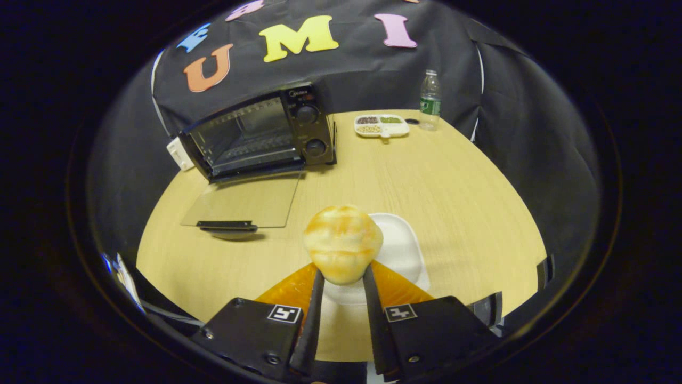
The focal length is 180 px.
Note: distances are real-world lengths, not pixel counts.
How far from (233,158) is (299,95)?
24.6cm

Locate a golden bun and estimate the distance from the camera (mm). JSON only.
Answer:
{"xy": [342, 243], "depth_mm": 123}

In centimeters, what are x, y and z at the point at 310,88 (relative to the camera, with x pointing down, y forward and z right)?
(-19.6, 21.9, -5.1)

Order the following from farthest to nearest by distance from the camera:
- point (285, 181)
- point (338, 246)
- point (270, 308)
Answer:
point (285, 181) → point (338, 246) → point (270, 308)

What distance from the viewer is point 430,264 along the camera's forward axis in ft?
0.619

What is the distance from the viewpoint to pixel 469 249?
187 mm

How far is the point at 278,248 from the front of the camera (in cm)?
24.0

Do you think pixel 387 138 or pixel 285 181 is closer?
pixel 285 181

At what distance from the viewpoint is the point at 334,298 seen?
17.1 cm

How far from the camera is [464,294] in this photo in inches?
5.59

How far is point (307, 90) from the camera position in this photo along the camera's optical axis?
0.221m

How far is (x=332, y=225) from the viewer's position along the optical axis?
0.132 m

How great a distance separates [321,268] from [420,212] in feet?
0.639

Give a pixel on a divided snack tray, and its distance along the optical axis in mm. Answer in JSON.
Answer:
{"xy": [381, 125], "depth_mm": 434}

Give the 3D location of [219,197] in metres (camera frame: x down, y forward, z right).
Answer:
(0.003, 0.341, -0.300)

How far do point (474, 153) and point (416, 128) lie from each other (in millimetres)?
195

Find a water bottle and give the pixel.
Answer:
(428,101)

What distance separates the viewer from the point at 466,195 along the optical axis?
0.253 metres

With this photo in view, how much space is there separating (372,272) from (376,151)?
323 mm

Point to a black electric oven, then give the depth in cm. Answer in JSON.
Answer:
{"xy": [261, 138], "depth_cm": 40.5}

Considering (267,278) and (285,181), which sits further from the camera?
(285,181)
